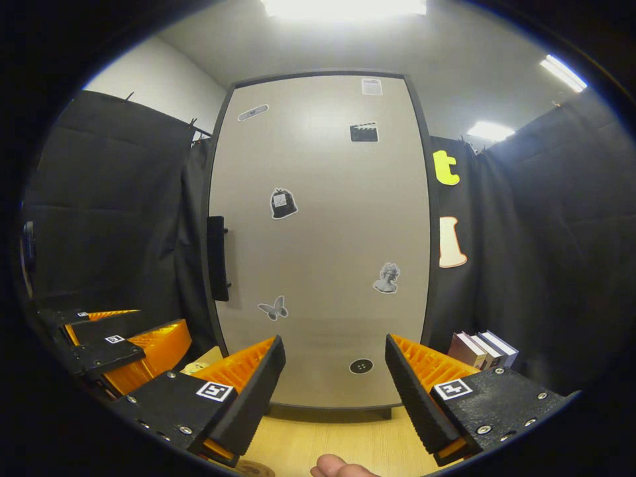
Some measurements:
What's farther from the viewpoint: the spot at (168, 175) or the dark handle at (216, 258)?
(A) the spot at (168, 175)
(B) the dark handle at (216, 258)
(A) the spot at (168, 175)
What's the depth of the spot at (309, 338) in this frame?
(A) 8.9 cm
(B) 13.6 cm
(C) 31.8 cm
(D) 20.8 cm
(C) 31.8 cm
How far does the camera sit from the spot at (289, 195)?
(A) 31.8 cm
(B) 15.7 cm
(A) 31.8 cm
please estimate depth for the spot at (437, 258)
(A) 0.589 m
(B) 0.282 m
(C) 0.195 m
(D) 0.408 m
(B) 0.282 m
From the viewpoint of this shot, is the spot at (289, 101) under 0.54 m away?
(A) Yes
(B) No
(A) Yes
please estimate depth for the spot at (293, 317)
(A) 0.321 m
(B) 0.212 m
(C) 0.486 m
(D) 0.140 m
(A) 0.321 m
